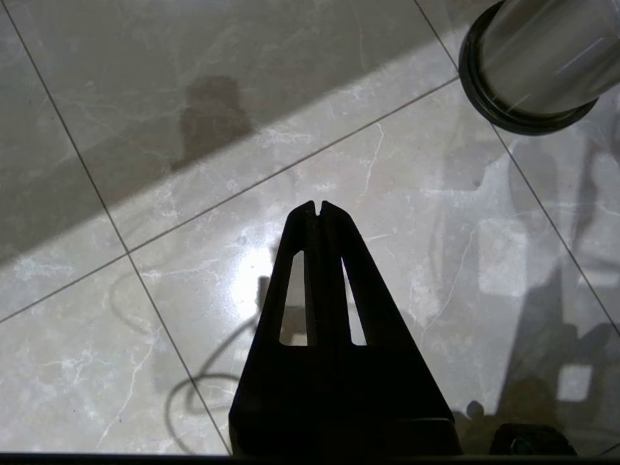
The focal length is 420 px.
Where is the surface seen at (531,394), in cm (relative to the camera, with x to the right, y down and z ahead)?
(33.8, 25.0, 66.1)

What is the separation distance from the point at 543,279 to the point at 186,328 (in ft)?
1.855

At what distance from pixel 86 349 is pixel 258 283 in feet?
0.935

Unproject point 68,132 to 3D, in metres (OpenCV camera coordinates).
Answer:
(-0.397, -0.164, 0.663)

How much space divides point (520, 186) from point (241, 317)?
1.622 ft

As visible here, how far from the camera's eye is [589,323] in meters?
0.681

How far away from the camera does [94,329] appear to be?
24.72 inches

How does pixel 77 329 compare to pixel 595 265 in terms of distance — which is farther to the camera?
pixel 595 265

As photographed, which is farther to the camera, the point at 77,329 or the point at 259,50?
the point at 259,50

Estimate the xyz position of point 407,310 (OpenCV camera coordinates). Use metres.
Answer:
(0.151, 0.122, 0.667)

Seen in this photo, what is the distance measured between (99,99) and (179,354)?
0.437m

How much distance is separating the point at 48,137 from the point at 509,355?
813 mm

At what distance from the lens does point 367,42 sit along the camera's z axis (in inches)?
28.38

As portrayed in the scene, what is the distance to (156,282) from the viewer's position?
64.2cm

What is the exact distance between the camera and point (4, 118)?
0.660m

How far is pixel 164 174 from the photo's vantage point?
2.186 feet

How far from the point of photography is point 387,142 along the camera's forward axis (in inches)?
27.55

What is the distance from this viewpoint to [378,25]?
0.726m

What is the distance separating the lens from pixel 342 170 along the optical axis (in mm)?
689

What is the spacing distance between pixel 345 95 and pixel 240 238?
11.58 inches
